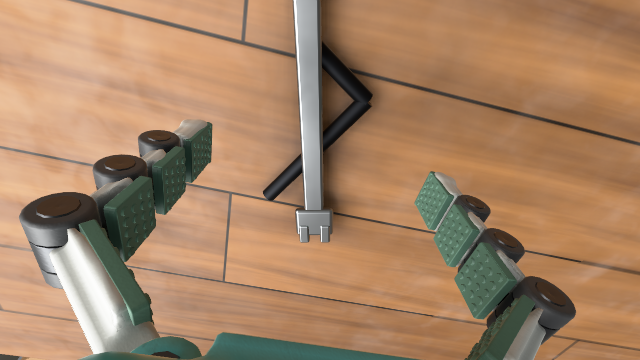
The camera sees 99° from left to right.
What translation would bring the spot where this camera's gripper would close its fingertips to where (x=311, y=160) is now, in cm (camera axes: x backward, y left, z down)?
(-5.4, 0.7, -0.7)

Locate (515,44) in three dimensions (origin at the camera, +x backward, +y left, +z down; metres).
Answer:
(-0.177, -0.125, -0.087)

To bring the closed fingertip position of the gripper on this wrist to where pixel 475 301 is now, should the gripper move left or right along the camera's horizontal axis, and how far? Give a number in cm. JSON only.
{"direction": "right", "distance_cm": 5.6}

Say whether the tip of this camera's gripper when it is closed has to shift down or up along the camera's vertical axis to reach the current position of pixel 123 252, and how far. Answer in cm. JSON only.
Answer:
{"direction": "down", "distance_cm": 3.0}

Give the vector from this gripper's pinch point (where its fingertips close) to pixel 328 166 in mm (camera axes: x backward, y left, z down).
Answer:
(-75, -6, -3)

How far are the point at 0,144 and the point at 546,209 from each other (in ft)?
1.498

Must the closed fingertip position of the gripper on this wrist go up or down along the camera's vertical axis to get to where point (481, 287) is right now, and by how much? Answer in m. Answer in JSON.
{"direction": "down", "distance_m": 0.046}

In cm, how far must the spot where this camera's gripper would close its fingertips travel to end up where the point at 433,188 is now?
6.0

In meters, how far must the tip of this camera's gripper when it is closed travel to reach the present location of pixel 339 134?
0.057

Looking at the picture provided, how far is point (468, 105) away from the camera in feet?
0.647

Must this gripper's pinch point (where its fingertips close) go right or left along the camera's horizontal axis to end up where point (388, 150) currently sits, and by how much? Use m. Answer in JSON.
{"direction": "right", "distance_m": 0.053}

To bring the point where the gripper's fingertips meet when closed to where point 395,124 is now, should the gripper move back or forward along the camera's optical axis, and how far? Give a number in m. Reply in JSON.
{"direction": "forward", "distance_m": 0.056}

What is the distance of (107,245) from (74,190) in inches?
9.43

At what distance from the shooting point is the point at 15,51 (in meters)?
0.184

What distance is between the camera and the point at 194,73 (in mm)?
189

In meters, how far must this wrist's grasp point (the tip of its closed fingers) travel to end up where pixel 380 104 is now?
0.080

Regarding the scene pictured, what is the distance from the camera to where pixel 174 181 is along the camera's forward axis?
0.108 metres

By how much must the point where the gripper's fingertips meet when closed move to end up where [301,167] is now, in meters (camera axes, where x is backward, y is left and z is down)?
(-0.063, 0.015, -0.002)

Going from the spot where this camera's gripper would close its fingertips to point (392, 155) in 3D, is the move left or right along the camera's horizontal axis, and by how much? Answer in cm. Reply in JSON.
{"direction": "right", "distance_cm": 5.7}

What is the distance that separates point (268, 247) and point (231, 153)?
10.4 centimetres
